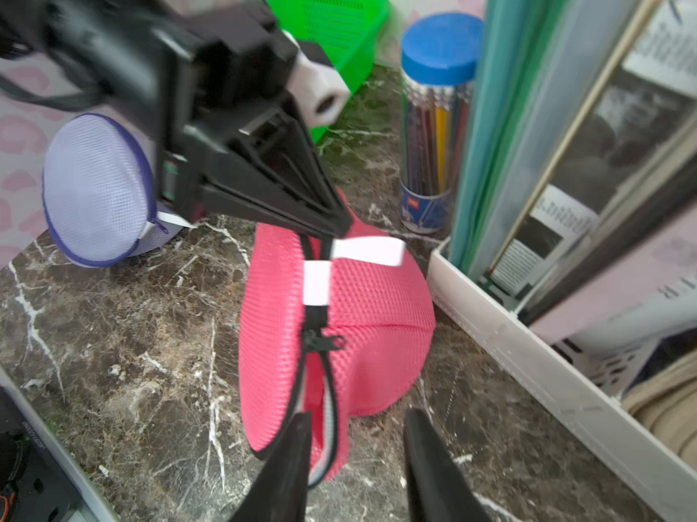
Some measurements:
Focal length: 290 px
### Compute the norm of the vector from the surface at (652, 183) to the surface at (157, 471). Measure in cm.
It's about 44.4 cm.

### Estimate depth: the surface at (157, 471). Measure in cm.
That's 30.2 cm.

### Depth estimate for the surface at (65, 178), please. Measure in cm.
About 37.1 cm.

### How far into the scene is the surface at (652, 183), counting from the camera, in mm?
Its depth is about 131 mm.

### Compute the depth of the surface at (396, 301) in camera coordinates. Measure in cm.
Roughly 18.5 cm from the viewpoint.

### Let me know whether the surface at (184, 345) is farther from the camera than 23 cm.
Yep

